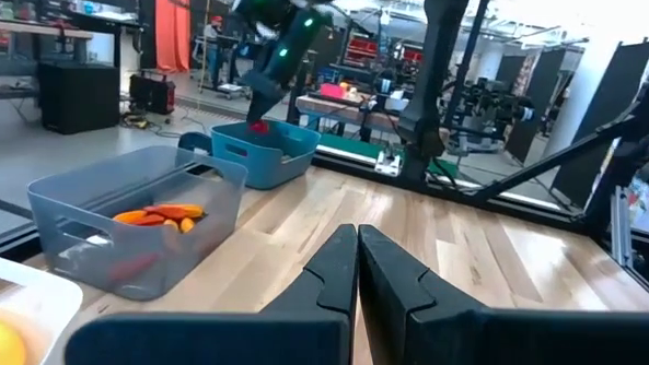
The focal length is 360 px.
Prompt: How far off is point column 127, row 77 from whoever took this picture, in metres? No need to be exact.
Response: 4.1 meters

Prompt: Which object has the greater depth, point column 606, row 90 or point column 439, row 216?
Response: Point column 606, row 90

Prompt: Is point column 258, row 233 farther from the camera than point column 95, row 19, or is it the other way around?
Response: Point column 95, row 19

